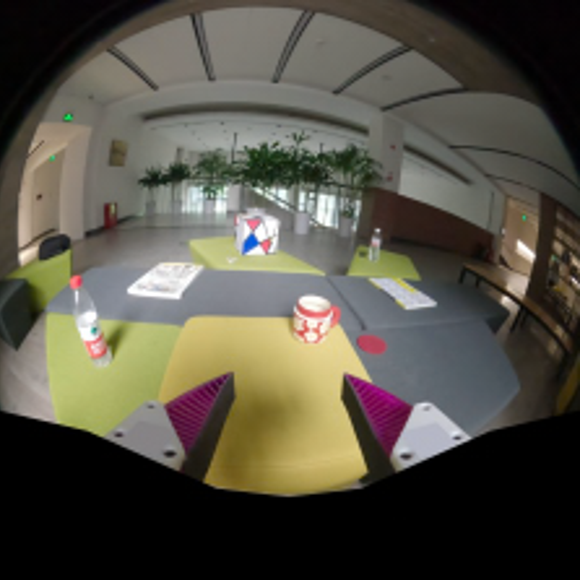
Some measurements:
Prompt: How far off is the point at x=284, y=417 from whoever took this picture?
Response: 0.34 m.

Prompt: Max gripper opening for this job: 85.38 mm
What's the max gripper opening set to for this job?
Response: It's set to 85.38 mm.

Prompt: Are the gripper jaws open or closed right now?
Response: open, nothing held

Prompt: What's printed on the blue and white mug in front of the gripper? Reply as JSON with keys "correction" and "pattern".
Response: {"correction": "the mug is red and white, not blue and white", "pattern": "red shapes on a white background"}

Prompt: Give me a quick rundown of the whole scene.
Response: A two-jaw gripper with magenta ribbed pads faces a cluster of grey, green and yellow surfaces holding a mug, a plastic bottle, printed papers and a flat red disc. Behind it are more green surfaces, one with a colourful patterned box and another with a bottle. The space is a big indoor lobby with tall potted plants at the back and shelving off to the right.

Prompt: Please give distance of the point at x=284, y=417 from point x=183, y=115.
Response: 6.98 m.

